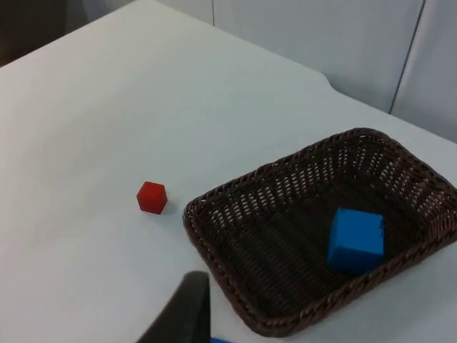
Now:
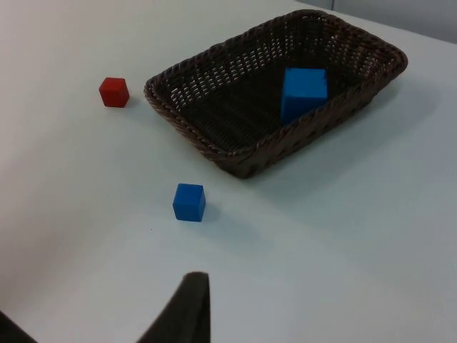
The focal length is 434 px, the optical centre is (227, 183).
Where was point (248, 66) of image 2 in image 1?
[296, 186]
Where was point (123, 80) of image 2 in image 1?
[162, 186]
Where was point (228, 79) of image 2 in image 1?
[273, 199]
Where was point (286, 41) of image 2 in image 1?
[340, 159]
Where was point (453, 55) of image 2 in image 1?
out of view
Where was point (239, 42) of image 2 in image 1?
[289, 164]
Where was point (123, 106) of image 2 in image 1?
[160, 212]
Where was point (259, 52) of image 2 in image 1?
[309, 172]
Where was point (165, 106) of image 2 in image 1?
[203, 242]
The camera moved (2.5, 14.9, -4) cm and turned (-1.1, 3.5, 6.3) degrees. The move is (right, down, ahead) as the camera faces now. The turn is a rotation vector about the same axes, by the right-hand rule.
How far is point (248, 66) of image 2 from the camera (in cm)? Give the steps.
In image 1: (296, 186)
Lens distortion: small
Corrected for the turn = (296, 186) rotated by (1.1, -3.5, -6.3) degrees = (269, 172)
Disparity in y = 172 - 66 = 106 px
Pixels from centre = 172 - 183 = -11 px
Depth = (focal length * move down - pixels from centre * move ahead) / disparity = (434 * 14.9 - (-11) * (-4)) / 106 = (6466.6 - 44) / 106 = 6422.6 / 106 = 60.6 cm
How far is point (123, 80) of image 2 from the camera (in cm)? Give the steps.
In image 1: (162, 186)
Lens distortion: small
Corrected for the turn = (162, 186) rotated by (1.1, -3.5, -6.3) degrees = (135, 186)
Disparity in y = 186 - 80 = 106 px
Pixels from centre = 186 - 183 = 3 px
Depth = (focal length * move down - pixels from centre * move ahead) / disparity = (434 * 14.9 - 3 * (-4)) / 106 = (6466.6 - (-12)) / 106 = 6478.6 / 106 = 61.1 cm
